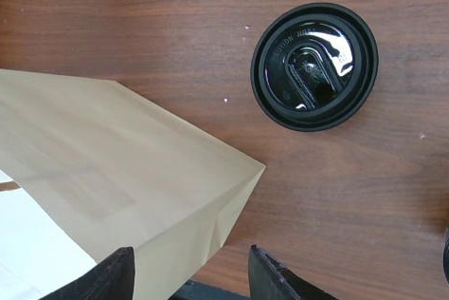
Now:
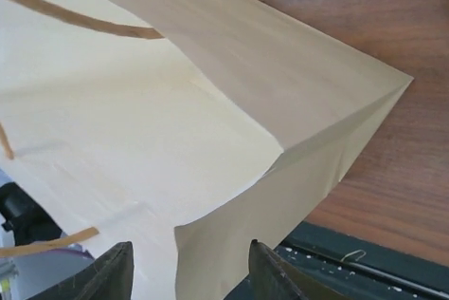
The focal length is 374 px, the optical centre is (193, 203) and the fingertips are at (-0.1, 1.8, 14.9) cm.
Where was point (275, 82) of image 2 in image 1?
[116, 208]
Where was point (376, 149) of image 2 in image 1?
[246, 220]
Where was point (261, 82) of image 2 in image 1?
[103, 211]
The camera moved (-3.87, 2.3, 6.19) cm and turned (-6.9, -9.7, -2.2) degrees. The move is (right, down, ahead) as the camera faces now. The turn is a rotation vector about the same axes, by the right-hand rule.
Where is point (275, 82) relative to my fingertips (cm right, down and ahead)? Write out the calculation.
Match in image 1: (116, 208)
Lens distortion: small
With the camera's turn undone = (116, 208) rotated by (6.9, 9.7, 2.2) degrees = (181, 161)
Disparity in x = 181 - 275 = -94 px
Pixels from centre = 181 - 193 = -12 px
Depth = (focal length * move right - pixels from centre * move ahead) / disparity = (374 * (-3.87) - (-12) * 6.19) / (-94) = (-1447.38 - (-74.28)) / (-94) = -1373.1 / (-94) = 14.6 cm
Right of the camera = (x - centre x) * depth / focal length = (275 - 193) * 14.6 / 374 = 3.2 cm
Down from the camera = (y - centre y) * depth / focal length = (82 - 203) * 14.6 / 374 = -4.7 cm
Offset = (right, down, depth) - fingertips = (3.2, -4.7, 14.6) - (-0.1, 1.8, 14.9) = (3.3, -6.5, -0.3) cm
Between the fingers? no
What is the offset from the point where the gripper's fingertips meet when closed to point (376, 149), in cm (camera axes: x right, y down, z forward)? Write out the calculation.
Match in image 1: (246, 220)
Lens distortion: small
With the camera's turn undone = (246, 220) rotated by (6.9, 9.7, 2.2) degrees = (313, 178)
Disparity in x = 313 - 376 = -63 px
Pixels from centre = 313 - 193 = 120 px
Depth = (focal length * move right - pixels from centre * move ahead) / disparity = (374 * (-3.87) - 120 * 6.19) / (-63) = (-1447.38 - 742.8) / (-63) = -2190.18 / (-63) = 34.8 cm
Right of the camera: about 17.2 cm
Down from the camera: about -5.0 cm
Offset = (right, down, depth) - fingertips = (17.2, -5.0, 34.8) - (-0.1, 1.8, 14.9) = (17.3, -6.8, 19.9) cm
Between the fingers? no
